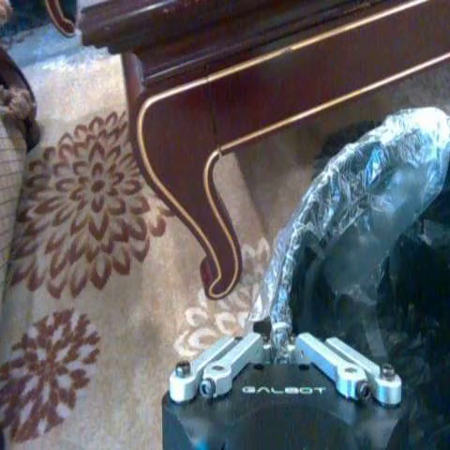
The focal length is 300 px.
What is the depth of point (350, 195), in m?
0.207
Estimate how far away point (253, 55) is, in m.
0.420
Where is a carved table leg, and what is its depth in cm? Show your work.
Location: (176, 154)
Opposite edges: (147, 182), (213, 168)
Span in pixels = sqrt((213 - 147)^2 + (182 - 168)^2) = 67 px
Actual span: about 10.5 cm
Distance = focal length * actual span / span in pixels = 300 * 10.5 / 67 = 47.0 cm
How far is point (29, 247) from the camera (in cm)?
85.8
